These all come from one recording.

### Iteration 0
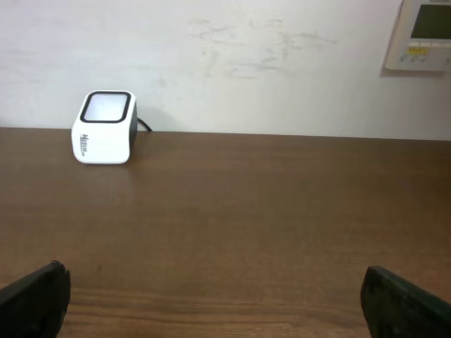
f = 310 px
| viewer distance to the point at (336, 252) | 349 millimetres |
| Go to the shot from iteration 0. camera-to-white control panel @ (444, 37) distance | 576 millimetres |
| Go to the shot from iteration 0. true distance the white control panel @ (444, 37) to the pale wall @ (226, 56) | 407 millimetres |

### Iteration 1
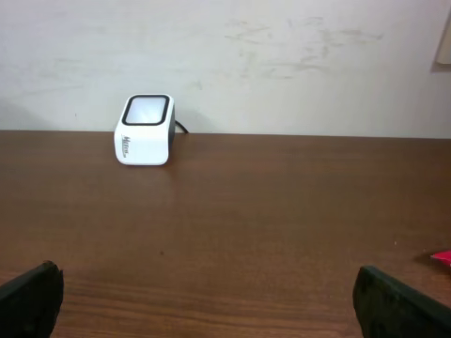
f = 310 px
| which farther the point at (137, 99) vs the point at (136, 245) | the point at (137, 99) |
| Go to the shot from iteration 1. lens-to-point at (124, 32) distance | 546 millimetres |
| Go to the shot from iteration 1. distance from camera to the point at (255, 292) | 294 millimetres |
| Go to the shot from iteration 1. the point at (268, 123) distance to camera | 622 millimetres |
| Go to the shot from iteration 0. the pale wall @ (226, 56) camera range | 567 millimetres |
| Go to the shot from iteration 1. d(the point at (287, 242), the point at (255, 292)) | 81 millimetres |
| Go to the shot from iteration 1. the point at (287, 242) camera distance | 354 millimetres |
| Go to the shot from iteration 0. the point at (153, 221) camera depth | 378 millimetres |
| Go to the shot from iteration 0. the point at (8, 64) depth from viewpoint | 547 millimetres |
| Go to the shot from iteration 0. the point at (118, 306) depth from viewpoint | 272 millimetres |
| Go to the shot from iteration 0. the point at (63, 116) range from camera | 601 millimetres |
